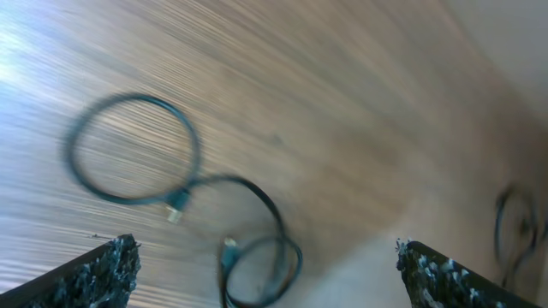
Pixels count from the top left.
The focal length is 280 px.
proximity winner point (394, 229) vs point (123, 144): point (123, 144)
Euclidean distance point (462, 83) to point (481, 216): 26.8 centimetres
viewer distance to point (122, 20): 23.6 centimetres
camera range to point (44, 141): 21.5 centimetres
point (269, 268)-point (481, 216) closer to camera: point (269, 268)
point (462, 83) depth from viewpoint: 48.4 centimetres
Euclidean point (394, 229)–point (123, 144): 38.1 centimetres
